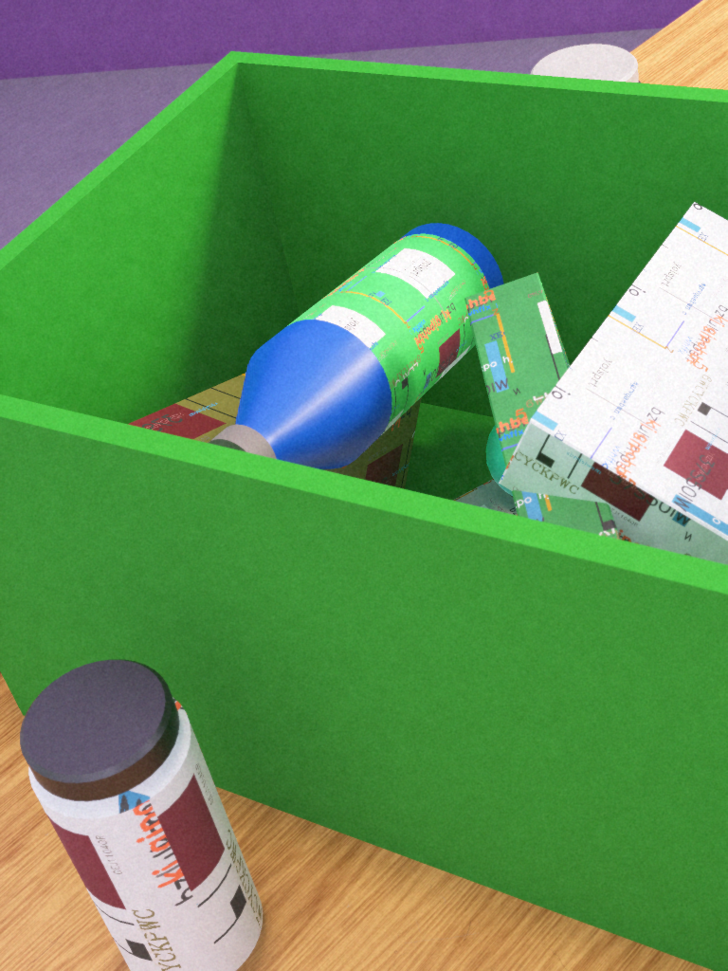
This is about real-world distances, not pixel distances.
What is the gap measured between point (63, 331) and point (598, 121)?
0.902 feet

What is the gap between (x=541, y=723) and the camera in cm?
51.1

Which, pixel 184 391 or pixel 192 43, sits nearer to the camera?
pixel 184 391

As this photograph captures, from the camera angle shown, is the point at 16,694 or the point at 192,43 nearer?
the point at 16,694

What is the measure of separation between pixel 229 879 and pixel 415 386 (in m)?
0.235

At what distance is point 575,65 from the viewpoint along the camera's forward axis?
3.041ft

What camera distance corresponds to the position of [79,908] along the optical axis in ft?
2.099

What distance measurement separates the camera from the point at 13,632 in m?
0.675

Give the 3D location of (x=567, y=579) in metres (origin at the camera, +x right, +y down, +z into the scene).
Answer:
(0.065, 0.030, 0.451)

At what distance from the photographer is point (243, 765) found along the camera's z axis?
64.9 cm

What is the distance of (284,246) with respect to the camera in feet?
2.738

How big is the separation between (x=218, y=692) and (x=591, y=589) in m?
0.221

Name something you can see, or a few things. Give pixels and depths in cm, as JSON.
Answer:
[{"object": "bottle", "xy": [363, 352], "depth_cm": 62.6}]

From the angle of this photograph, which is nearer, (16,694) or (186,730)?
(186,730)

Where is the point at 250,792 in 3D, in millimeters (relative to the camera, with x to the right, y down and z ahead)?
(-53, 143, 664)

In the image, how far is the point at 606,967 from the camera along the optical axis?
0.575 meters

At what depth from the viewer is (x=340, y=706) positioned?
57.2cm

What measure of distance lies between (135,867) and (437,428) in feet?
1.255
